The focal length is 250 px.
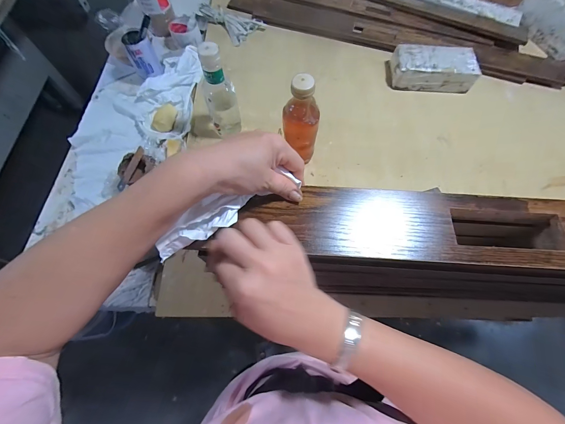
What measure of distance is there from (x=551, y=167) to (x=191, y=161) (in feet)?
2.64

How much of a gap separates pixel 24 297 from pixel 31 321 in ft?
0.07

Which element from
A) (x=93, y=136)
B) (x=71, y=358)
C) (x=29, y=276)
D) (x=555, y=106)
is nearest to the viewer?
(x=29, y=276)

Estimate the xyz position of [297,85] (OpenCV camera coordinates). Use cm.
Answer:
(2.6, -20.8, 41.5)

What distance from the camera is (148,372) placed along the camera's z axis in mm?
1124

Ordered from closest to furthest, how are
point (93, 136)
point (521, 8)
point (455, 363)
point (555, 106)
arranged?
1. point (455, 363)
2. point (93, 136)
3. point (555, 106)
4. point (521, 8)

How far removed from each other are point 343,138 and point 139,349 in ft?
4.14

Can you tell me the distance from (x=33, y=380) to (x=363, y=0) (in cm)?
107.6

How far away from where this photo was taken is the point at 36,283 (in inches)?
7.96

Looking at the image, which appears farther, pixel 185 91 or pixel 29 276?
pixel 185 91

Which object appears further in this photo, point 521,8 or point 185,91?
point 521,8

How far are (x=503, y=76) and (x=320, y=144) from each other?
562 millimetres

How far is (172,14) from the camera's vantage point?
2.532 feet

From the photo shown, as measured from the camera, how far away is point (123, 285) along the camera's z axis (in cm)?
49.4

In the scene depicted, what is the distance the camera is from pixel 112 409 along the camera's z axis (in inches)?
41.09

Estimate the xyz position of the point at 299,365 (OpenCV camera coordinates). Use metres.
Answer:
(0.024, 0.220, 0.364)

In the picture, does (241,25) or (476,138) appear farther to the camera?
(241,25)

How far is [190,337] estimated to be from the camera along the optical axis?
120.2 centimetres

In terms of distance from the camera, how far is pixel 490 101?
0.68m

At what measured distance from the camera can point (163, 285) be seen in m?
0.48

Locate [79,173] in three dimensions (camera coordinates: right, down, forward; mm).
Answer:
(-474, -90, 591)

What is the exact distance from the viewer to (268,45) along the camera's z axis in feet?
2.45

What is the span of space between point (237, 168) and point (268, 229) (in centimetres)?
6.4
